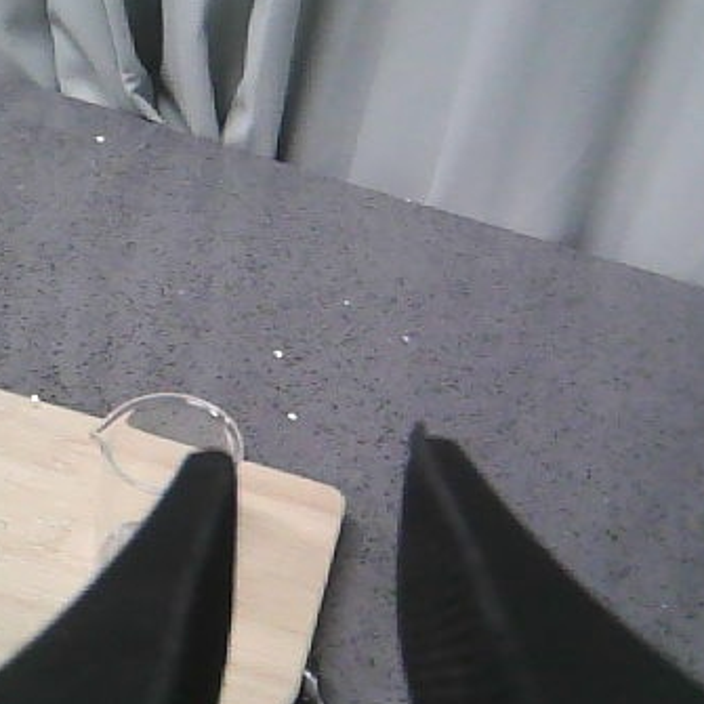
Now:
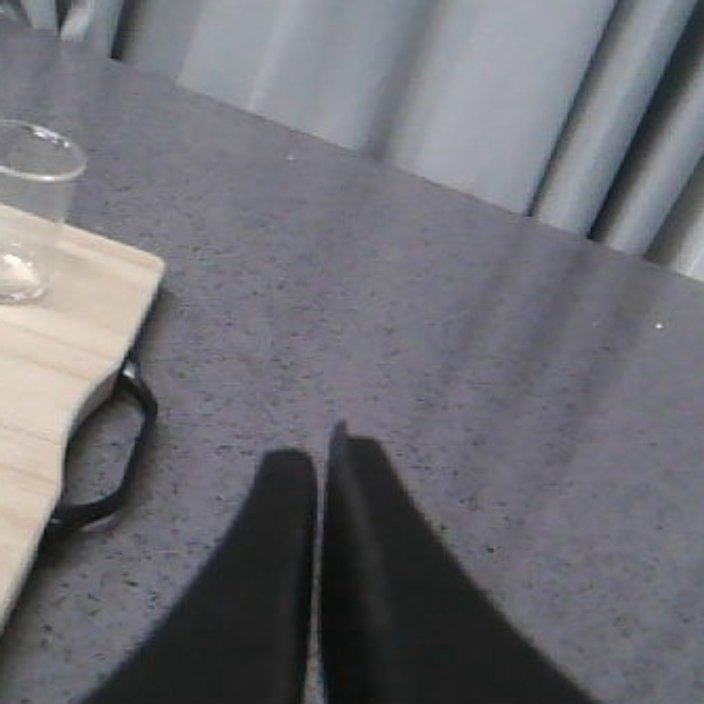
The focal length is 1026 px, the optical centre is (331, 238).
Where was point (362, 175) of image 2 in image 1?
[562, 278]
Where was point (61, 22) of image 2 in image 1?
[223, 126]
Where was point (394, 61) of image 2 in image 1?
[592, 141]
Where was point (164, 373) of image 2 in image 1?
[351, 661]
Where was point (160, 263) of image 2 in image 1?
[340, 499]
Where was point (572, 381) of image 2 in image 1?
out of view
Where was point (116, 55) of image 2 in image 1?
[282, 154]
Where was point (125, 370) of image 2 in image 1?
[304, 689]
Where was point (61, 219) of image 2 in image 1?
hidden
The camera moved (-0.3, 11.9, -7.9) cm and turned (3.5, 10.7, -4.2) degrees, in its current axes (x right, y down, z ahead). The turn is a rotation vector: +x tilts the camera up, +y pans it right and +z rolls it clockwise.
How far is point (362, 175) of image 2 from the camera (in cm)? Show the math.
In image 1: (562, 278)
Lens distortion: small
Without the rotation = (562, 278) rotated by (-3.5, -10.7, 4.2) degrees = (362, 349)
Parallax in y = 349 - 175 = 174 px
Pixels from centre = 349 - 238 = 111 px
Depth = (focal length * move down - pixels from centre * move ahead) / parallax = (1026 * 11.9 - 111 * (-7.9)) / 174 = (12209.4 - (-876.9)) / 174 = 13086.3 / 174 = 75.2 cm
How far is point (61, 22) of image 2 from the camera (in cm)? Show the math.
In image 1: (223, 126)
Lens distortion: small
Without the rotation = (223, 126) rotated by (-3.5, -10.7, 4.2) degrees = (31, 171)
Parallax in y = 171 - 22 = 149 px
Pixels from centre = 171 - 238 = -67 px
Depth = (focal length * move down - pixels from centre * move ahead) / parallax = (1026 * 11.9 - (-67) * (-7.9)) / 149 = (12209.4 - 529.3) / 149 = 11680.1 / 149 = 78.4 cm
